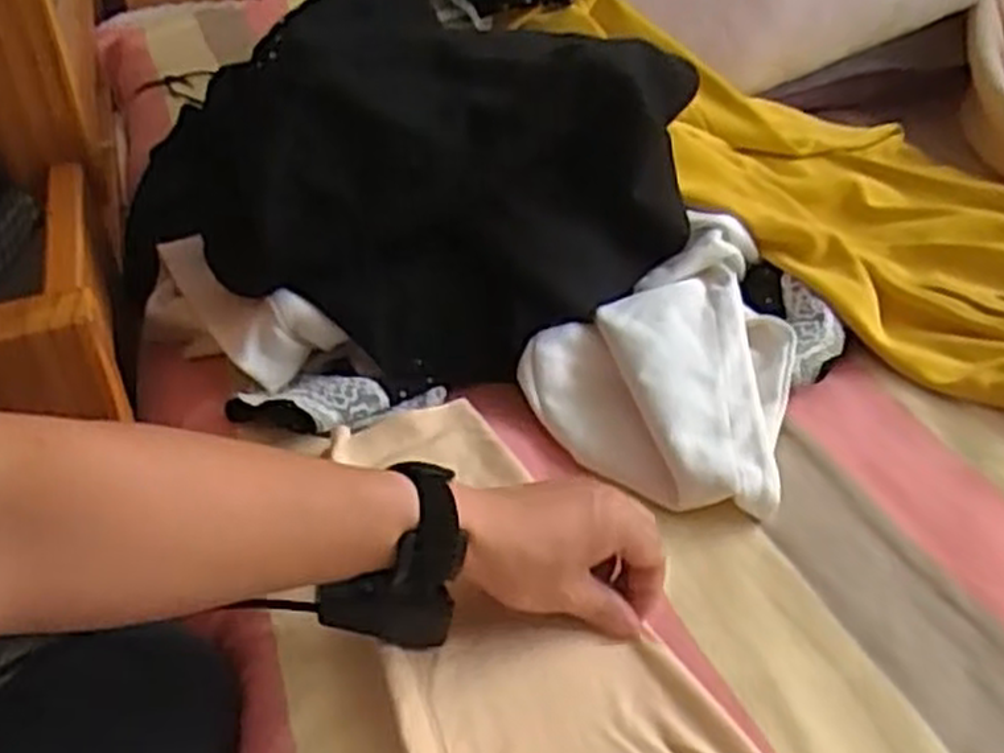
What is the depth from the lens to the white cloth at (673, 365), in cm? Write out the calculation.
Edges: (691, 211), (690, 509)
Actual size across the line of sight ~ 21.9 cm
Size in pixels = sqrt((691 - 690)**2 + (509 - 211)**2) = 298 px
Focal length ~ 1000 px
Depth = focal length * actual size / size in pixels = 1000 * 21.9 / 298 = 73.5 cm
